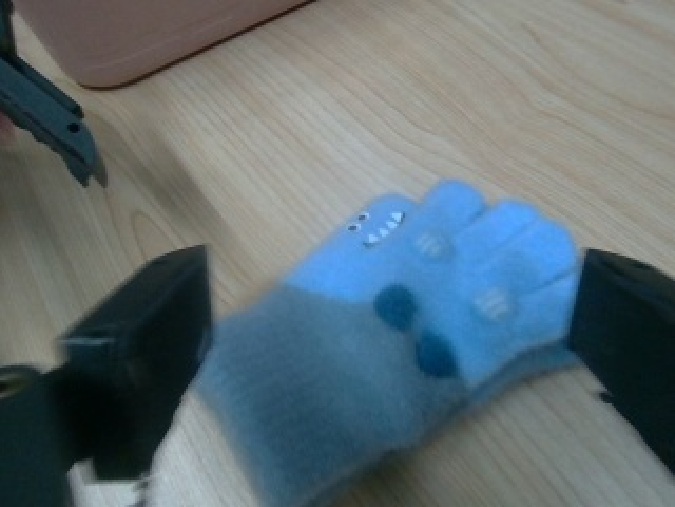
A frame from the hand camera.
Query: Please give distance of pixel (266, 39) from pixel (220, 39). (Unit: inches)
Result: 1 in
Query: Depth estimate for pixel (359, 284), please. (Unit: inches)
Result: 6 in
Query: How far is pixel (285, 119) from me, looking through this camera, in inches?
Result: 9 in
Query: need distance pixel (271, 480) to pixel (285, 119)
(Unit: inches)
Result: 6 in
